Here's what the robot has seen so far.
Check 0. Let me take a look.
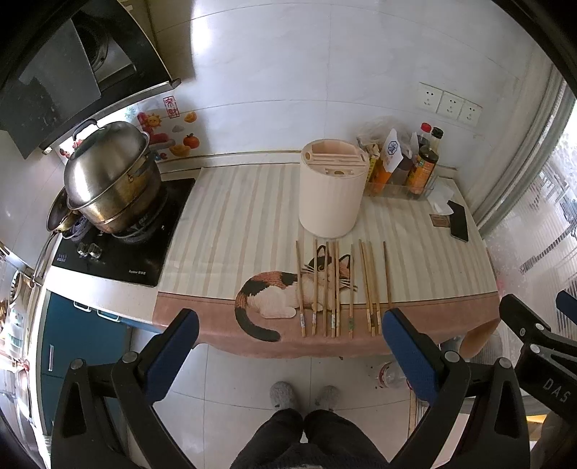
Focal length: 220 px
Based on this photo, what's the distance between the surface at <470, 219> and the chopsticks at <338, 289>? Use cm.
57.3 cm
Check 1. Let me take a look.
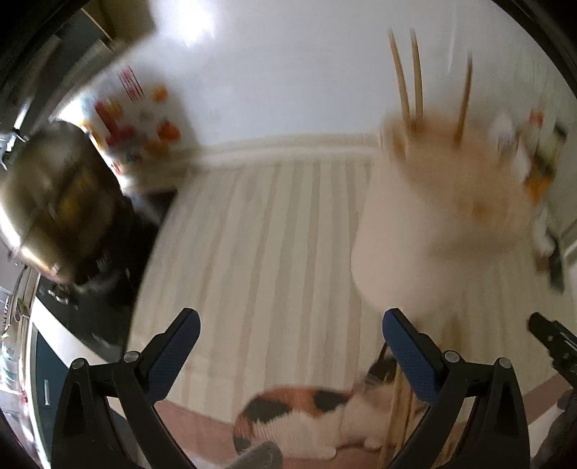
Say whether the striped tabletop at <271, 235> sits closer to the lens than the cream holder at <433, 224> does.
no
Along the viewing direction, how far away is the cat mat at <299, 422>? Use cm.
21.5 cm
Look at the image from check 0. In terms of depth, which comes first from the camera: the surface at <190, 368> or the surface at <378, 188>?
the surface at <378, 188>
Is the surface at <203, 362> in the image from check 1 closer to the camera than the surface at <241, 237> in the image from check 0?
yes
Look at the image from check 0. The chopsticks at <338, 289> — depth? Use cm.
48.8 cm
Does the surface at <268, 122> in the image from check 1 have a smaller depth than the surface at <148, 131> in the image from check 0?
yes
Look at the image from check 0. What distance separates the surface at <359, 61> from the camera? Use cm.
40.4 cm
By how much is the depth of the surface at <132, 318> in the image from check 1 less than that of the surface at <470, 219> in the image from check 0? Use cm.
27.8 cm
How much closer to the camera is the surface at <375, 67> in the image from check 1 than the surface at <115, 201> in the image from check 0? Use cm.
17.6 cm
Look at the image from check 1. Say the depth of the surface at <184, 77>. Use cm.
27.1 cm
